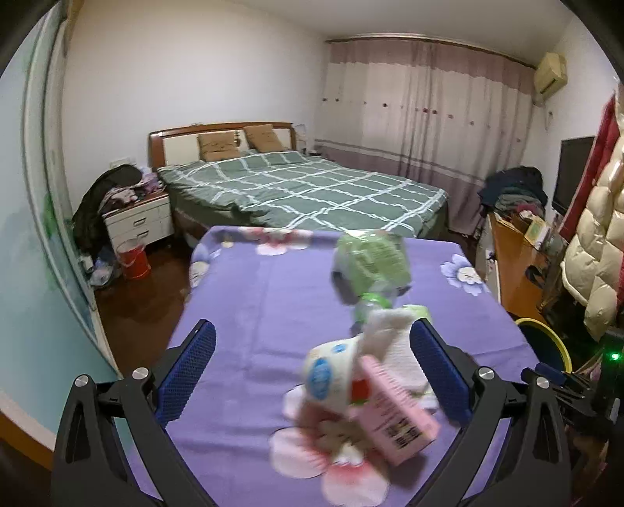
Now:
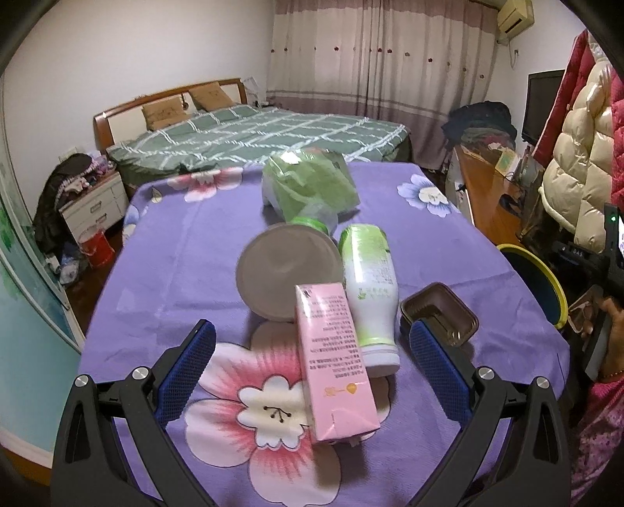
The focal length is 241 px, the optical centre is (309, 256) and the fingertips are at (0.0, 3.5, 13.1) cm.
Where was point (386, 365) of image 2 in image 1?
[428, 408]
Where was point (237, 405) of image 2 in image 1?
[316, 432]
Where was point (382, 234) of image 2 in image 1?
[428, 313]
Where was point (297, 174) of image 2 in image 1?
[367, 253]
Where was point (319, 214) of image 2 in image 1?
[385, 291]
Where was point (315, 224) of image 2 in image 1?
[381, 300]
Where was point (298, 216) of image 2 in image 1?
[368, 291]
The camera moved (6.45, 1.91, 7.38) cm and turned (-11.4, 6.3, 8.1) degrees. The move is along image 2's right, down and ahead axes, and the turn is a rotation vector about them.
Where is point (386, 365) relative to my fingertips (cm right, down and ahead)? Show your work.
Match in image 1: (428, 408)
Lens distortion: too large to triangulate
Depth by eye ~ 16.2 cm
Right of the camera ~ 5.8 cm
Down from the camera ~ 8.2 cm
From the fingertips = (right, down, depth) - fingertips = (5.8, 8.2, 16.2) - (0.0, 3.5, 13.1) = (5.8, 4.7, 3.1) cm
Is that point where the fingertips would close? no
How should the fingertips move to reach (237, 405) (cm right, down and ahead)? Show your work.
Match in image 1: (316, 432)
Lens distortion: too large to triangulate
Depth by eye ~ 16.1 cm
Right of the camera ~ -5.8 cm
Down from the camera ~ 12.0 cm
From the fingertips = (right, down, depth) - fingertips = (-5.8, 12.0, 16.1) - (0.0, 3.5, 13.1) = (-5.8, 8.5, 3.0) cm
Is that point where the fingertips would close? no
